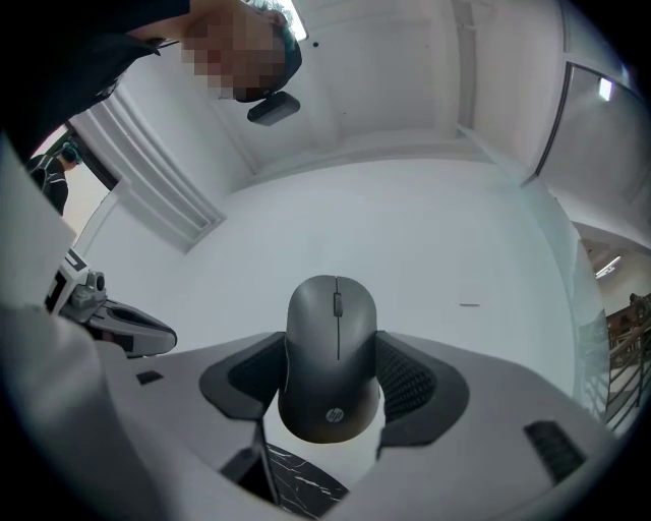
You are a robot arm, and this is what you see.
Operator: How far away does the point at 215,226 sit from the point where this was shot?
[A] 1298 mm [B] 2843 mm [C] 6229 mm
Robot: A
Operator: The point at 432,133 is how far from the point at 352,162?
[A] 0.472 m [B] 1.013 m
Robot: B
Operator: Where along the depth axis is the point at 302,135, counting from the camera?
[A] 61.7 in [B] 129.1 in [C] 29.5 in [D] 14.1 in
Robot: A
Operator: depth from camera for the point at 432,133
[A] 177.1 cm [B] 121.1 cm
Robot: B
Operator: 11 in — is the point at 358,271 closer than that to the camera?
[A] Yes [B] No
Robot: B
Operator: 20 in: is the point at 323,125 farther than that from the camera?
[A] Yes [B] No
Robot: A
